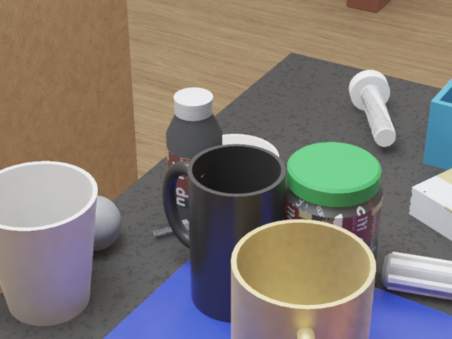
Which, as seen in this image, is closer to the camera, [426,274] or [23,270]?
[23,270]

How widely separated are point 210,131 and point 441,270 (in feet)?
0.662

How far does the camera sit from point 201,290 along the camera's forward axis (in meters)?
0.663

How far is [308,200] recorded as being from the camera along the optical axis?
634 millimetres

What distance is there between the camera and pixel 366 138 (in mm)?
881

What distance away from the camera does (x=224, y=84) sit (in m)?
2.635

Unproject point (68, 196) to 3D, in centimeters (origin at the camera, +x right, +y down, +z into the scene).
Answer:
(-11.3, 1.9, 67.9)

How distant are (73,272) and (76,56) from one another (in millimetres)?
485

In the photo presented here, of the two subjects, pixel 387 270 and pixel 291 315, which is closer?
pixel 291 315

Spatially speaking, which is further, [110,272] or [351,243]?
[110,272]

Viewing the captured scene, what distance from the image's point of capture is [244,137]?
2.781 feet

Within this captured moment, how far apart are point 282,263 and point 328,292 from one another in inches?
1.46

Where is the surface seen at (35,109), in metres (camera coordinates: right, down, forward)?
(-0.209, -0.066, 1.041)

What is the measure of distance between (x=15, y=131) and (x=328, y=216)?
494 mm

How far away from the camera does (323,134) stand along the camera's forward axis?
0.887m

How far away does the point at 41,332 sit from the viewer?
0.658m

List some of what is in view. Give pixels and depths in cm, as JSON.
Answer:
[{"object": "bolt", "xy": [372, 102], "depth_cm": 88.4}]

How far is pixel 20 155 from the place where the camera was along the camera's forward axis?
1039 mm
